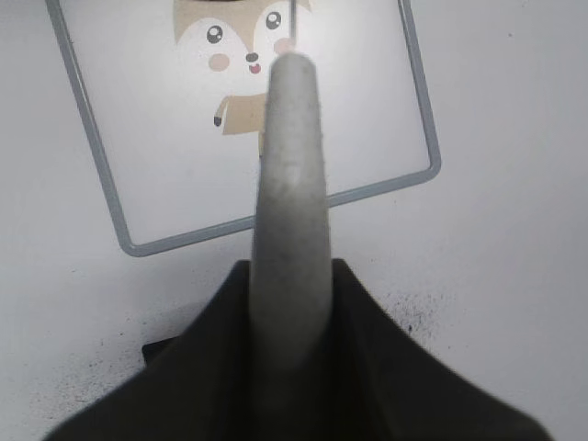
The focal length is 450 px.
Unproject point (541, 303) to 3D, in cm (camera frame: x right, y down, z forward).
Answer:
(18.2, 7.4, 33.7)

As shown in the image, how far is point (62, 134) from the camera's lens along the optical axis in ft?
0.970

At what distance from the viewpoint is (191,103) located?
29.5cm

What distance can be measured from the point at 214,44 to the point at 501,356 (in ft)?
0.991

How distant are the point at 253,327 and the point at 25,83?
27.3 cm

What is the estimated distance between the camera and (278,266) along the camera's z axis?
0.316 ft

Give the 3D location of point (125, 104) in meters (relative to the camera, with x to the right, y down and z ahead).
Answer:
(-0.110, -0.064, 0.293)

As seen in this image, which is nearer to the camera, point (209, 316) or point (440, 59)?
point (209, 316)

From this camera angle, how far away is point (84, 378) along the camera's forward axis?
31.5 cm

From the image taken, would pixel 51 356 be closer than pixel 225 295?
No

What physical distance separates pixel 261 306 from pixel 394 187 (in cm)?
23.2

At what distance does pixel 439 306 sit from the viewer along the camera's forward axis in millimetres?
331

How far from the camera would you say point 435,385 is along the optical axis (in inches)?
2.60

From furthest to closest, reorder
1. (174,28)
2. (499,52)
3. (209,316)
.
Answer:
(499,52) > (174,28) > (209,316)

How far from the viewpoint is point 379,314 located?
0.091 meters

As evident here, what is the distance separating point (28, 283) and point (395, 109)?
27.3cm

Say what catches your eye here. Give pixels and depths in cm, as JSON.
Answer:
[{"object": "knife", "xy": [290, 211], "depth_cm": 9.8}]

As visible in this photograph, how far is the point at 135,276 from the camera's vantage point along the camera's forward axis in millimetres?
310
